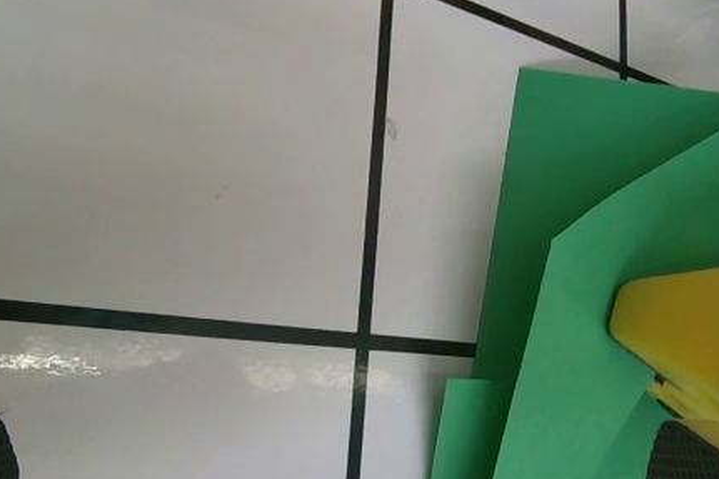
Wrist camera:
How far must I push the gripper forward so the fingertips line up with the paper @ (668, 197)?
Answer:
91 mm
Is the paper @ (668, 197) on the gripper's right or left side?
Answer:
right
